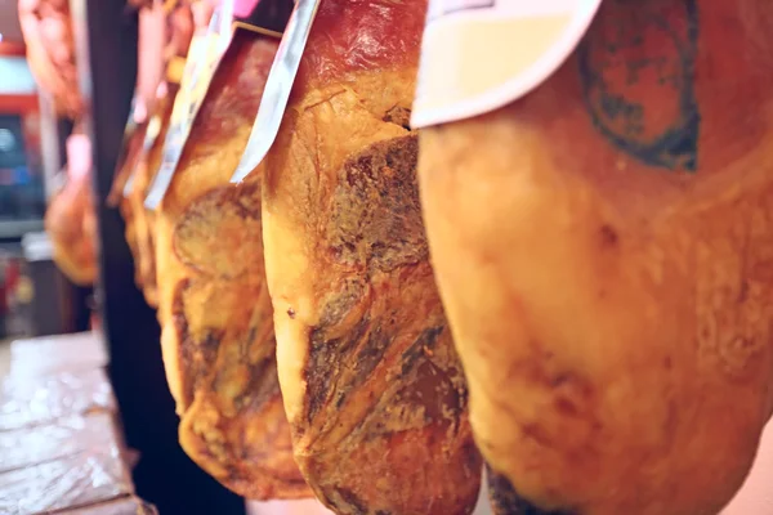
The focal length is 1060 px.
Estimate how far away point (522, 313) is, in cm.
86.2
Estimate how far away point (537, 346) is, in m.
0.86
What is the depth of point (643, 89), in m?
0.87
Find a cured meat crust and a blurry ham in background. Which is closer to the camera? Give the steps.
Cured meat crust: at (222, 294), depth ≈ 123.3 cm
Blurry ham in background: at (75, 216), depth ≈ 240.1 cm
Compare the depths: 123.3 < 240.1
Closer: cured meat crust
